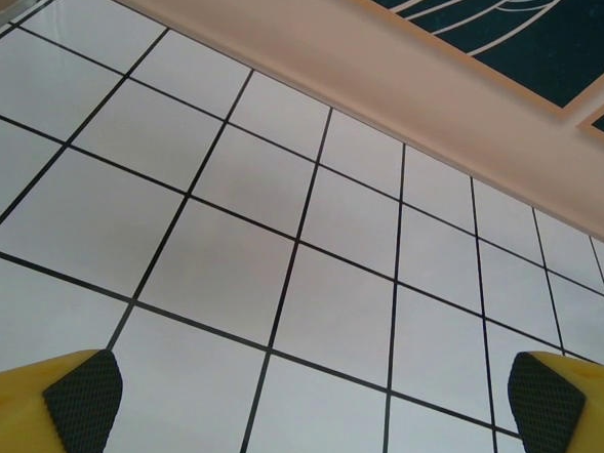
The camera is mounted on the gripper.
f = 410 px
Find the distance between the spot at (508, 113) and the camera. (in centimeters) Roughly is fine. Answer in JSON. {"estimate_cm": 47}
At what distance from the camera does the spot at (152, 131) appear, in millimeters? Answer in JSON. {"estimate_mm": 356}
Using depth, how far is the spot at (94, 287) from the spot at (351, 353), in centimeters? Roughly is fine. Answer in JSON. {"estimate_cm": 19}
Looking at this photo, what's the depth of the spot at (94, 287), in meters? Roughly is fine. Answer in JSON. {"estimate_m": 0.27}
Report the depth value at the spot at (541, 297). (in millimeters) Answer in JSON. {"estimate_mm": 438}
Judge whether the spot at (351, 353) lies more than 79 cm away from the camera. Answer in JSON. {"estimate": false}
